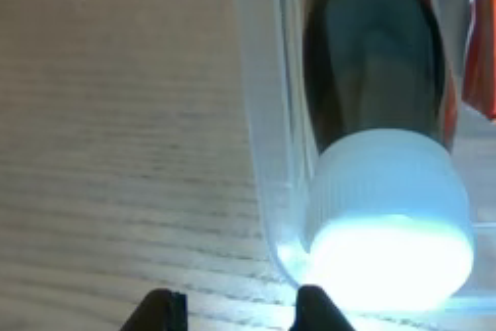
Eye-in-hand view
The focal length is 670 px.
- In the real world, how wide is the white round cap at (390, 235) (cm)? Format: JSON
- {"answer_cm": 2.9}
- What's the distance to the white round cap at (390, 235) from the camera position (cm)? Format: JSON
- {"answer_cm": 11.7}
